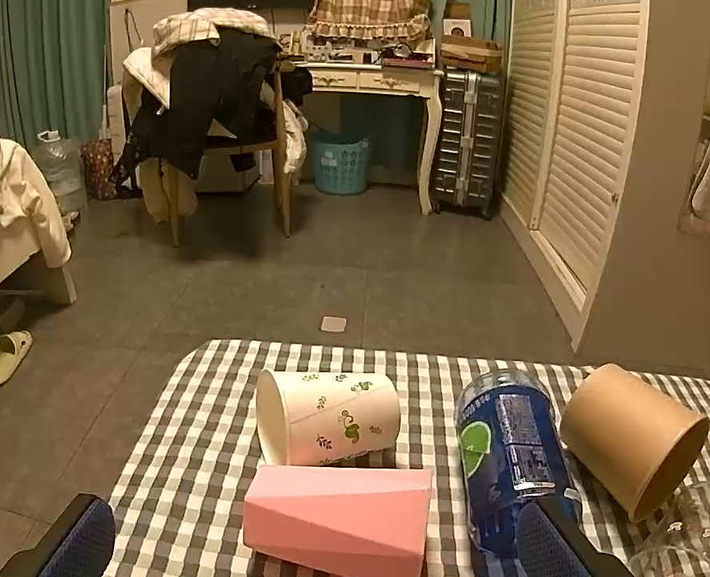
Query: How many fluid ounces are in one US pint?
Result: 16 fluid ounces
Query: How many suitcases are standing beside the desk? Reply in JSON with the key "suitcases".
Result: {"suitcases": 1}
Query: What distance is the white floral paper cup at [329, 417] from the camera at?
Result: I'd say 28.1 centimeters.
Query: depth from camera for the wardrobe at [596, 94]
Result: The camera is 137.4 centimeters from the wardrobe at [596, 94].
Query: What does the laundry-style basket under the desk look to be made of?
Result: Blue plastic
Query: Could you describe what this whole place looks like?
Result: It looks like a lived-in bedroom with a grey tiled floor, a cluttered cream desk and a chair heaped with clothes. A silver suitcase stands by the desk, next to white louvred doors. In the foreground, a few cups and a bottle lie on a black and white checked cloth.
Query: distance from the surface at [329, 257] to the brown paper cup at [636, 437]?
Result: They're about 161.4 centimeters apart.
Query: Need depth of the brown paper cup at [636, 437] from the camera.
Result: 26.2 centimeters.
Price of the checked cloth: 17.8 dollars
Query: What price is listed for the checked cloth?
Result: The checked cloth is listed at 17.8 dollars.
